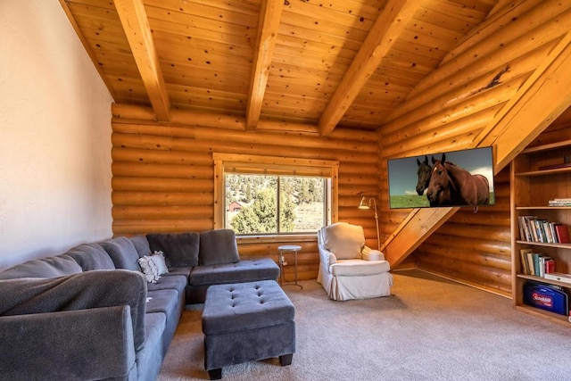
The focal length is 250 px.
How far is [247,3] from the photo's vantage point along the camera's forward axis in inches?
107

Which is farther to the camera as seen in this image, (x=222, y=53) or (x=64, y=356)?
(x=222, y=53)

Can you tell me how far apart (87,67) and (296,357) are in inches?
155

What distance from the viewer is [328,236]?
12.4 feet

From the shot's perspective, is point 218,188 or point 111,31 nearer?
point 111,31

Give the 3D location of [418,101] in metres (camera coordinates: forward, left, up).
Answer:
(3.92, -2.11, 1.41)

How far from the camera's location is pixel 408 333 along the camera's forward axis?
2391 mm

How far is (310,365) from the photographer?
194cm

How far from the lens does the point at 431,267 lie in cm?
448

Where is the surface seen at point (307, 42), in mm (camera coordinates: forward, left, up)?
(3158, -279, 1889)

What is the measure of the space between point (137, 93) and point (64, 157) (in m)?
1.57

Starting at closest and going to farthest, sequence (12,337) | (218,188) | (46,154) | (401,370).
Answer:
(12,337) → (401,370) → (46,154) → (218,188)

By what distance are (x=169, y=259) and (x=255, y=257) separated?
1314 mm

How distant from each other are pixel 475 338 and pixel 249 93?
3.80 metres

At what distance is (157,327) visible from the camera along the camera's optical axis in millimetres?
1742

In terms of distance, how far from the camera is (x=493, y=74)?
2887mm

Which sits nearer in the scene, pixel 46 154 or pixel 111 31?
pixel 46 154

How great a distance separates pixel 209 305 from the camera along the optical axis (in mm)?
2027

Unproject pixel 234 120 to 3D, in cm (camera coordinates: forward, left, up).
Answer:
(410, 85, 117)

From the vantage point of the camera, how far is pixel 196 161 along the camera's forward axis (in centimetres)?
397

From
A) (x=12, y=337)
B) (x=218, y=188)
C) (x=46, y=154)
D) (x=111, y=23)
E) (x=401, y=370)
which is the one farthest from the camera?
(x=218, y=188)

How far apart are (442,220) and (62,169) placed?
449 centimetres

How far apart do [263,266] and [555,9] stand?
406 centimetres
